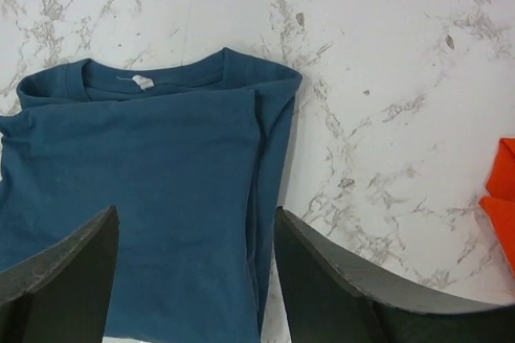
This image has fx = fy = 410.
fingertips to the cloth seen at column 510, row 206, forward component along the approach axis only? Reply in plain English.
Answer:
7.5 centimetres more.
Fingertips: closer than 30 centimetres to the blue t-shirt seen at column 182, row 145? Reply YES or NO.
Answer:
YES.
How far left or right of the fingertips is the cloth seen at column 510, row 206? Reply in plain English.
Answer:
21.5 centimetres to the right or so.
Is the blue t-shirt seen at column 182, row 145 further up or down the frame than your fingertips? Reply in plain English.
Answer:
The blue t-shirt seen at column 182, row 145 is further up in the frame.
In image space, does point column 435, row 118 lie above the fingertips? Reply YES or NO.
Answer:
YES.
